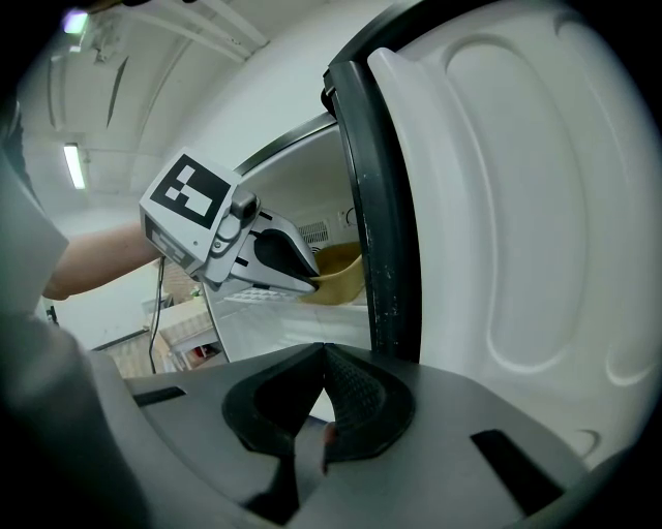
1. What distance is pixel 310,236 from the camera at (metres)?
0.405m
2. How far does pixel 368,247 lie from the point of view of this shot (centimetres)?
7.9cm
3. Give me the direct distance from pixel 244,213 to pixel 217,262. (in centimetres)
5.4cm
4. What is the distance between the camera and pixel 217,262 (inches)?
5.0in
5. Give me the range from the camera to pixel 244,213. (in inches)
5.4in
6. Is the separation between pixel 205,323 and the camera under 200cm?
Yes
